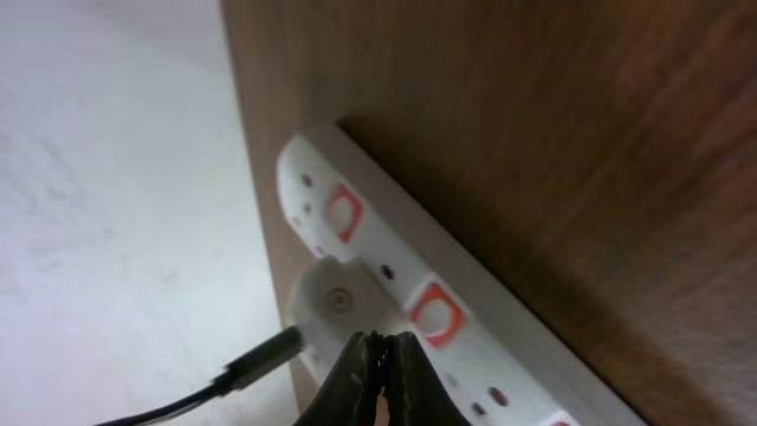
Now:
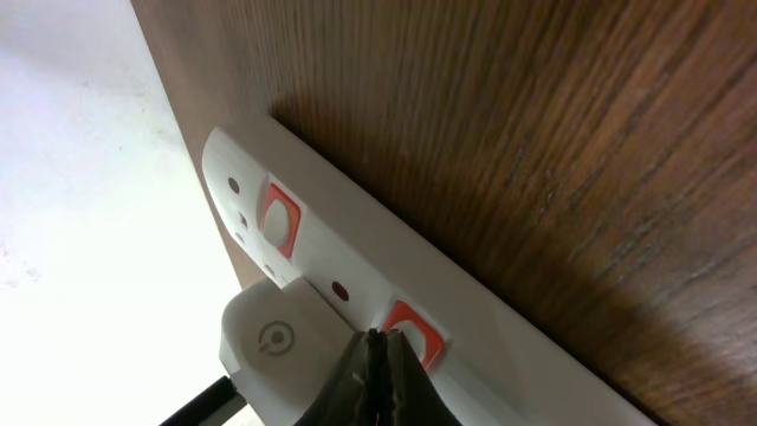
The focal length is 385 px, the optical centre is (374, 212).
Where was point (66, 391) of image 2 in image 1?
[117, 332]
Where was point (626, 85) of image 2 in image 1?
[604, 163]
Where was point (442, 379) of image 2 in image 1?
[458, 344]
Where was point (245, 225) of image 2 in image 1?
[307, 212]
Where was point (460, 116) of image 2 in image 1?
[495, 160]
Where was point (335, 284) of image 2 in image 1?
[383, 266]
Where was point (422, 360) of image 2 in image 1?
[444, 329]
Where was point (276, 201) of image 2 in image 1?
[343, 198]
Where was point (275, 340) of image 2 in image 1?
[338, 301]
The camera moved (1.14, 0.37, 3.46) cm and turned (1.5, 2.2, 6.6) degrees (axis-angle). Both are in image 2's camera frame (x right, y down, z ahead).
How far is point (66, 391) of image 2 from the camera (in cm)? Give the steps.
Match in image 1: (117, 332)
Lens distortion: small
Corrected for the turn = (117, 332) rotated by (-1.5, -2.2, -6.6) degrees = (109, 377)
Shift in x = 109 - 66 = 43 px
Pixels from centre = 109 - 374 = -265 px
Depth = (focal length * move right - pixels from centre * move ahead) / shift = (385 * 1.14 - (-265) * 3.46) / 43 = (438.9 - (-916.9)) / 43 = 1355.8 / 43 = 31.5 cm
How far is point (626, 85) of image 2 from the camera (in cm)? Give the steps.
Match in image 1: (604, 163)
Lens distortion: small
Corrected for the turn = (604, 163) rotated by (-1.5, -2.2, -6.6) degrees = (577, 150)
Shift in y = 150 - 85 = 65 px
Pixels from centre = 150 - 212 = -62 px
Depth = (focal length * move down - pixels from centre * move ahead) / shift = (385 * 0.37 - (-62) * 3.46) / 65 = (142.45 - (-214.52)) / 65 = 356.97 / 65 = 5.5 cm
